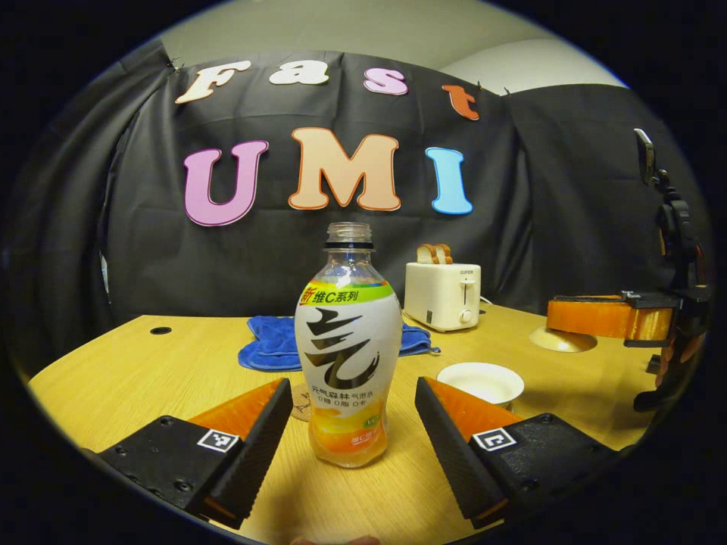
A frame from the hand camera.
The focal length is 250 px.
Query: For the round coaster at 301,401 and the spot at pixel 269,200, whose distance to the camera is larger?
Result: The spot at pixel 269,200
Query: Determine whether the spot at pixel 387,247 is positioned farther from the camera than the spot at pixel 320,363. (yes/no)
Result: Yes
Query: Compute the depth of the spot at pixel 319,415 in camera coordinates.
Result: 130 mm
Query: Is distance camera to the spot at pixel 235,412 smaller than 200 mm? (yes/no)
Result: Yes
